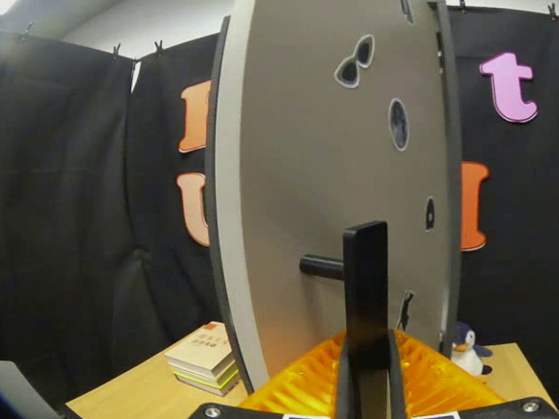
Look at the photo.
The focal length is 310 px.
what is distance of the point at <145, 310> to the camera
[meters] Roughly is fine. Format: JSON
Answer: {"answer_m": 1.07}
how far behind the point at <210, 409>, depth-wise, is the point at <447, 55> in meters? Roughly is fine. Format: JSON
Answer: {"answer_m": 0.27}
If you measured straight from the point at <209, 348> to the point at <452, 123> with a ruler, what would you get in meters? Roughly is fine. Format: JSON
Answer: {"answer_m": 0.78}
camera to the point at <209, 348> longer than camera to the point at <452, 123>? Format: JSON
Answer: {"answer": true}
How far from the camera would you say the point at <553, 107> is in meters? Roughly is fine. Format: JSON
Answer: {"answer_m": 0.62}
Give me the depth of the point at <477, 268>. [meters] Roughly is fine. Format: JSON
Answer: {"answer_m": 0.78}
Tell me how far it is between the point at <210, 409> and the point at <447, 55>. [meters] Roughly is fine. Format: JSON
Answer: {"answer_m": 0.48}
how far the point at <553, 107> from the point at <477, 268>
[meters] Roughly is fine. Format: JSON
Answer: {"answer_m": 0.63}
